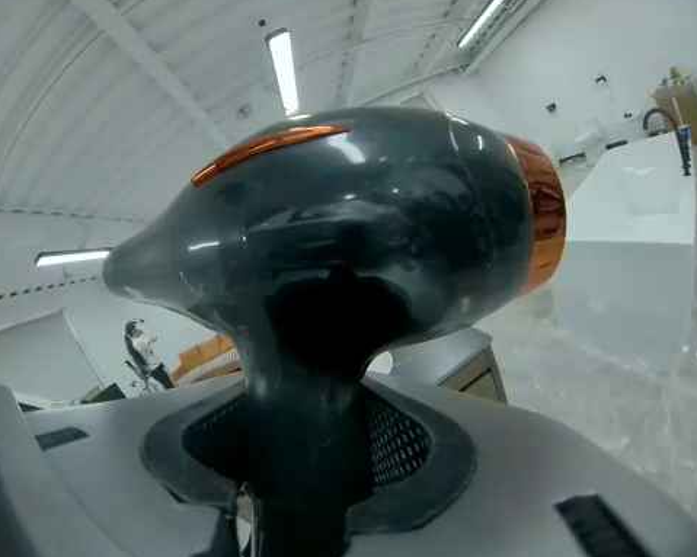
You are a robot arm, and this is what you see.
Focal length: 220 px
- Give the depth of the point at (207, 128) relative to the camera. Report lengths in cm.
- Its depth is about 166.1cm.
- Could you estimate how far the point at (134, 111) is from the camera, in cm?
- Depth: 96.9cm.
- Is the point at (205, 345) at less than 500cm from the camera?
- yes
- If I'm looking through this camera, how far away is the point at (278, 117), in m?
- The camera is 2.461m from the point at (278, 117).
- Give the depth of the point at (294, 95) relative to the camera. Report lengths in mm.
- Maybe 1808mm.
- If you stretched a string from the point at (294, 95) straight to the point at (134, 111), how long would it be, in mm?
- Roughly 1548mm.
